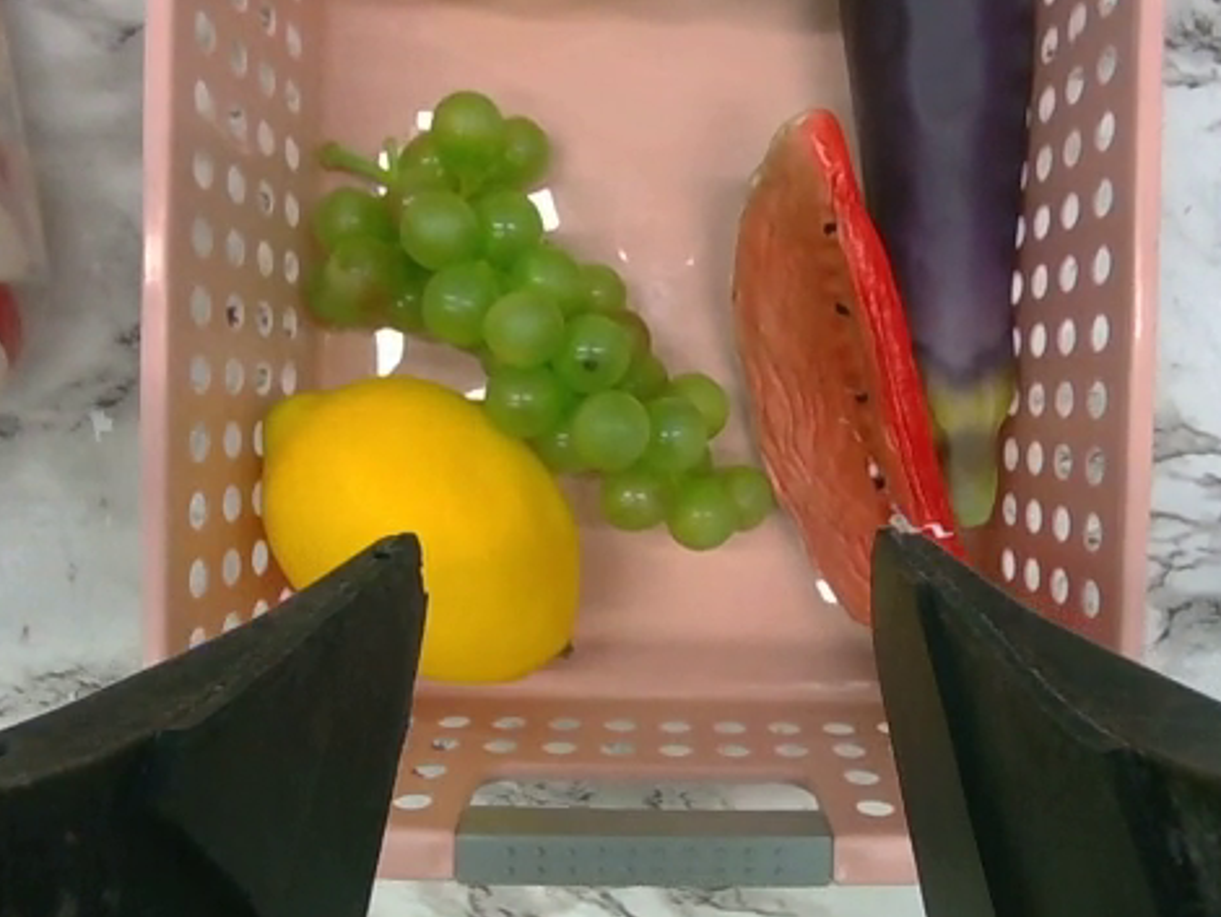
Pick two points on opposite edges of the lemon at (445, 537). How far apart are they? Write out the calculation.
Physical size ~ 8.8 cm
Opposite edges: (268, 416), (572, 624)
Size in the image = sqrt((572 - 268)**2 + (624 - 416)**2) = 368 px
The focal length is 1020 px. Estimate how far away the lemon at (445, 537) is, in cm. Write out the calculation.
Depth = focal length * physical size / size in the image = 1020 * 8.8 / 368 = 24.4 cm
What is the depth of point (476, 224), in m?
0.242
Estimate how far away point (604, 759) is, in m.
0.250
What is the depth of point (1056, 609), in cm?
24.4
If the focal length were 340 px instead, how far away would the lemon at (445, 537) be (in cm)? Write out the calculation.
Depth = focal length * physical size / size in the image = 340 * 8.8 / 368 = 8.1 cm
